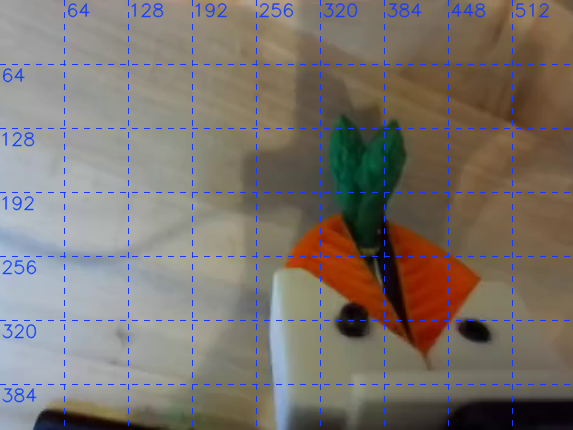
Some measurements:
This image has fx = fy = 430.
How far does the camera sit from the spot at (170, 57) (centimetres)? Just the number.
17.8
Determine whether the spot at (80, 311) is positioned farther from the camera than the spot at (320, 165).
yep
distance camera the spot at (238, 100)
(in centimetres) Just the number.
19.0
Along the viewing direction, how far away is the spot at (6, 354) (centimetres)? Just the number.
26.0
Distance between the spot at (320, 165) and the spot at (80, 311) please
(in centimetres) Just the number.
16.2
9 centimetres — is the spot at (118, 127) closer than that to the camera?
nope
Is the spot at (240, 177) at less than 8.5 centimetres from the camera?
nope
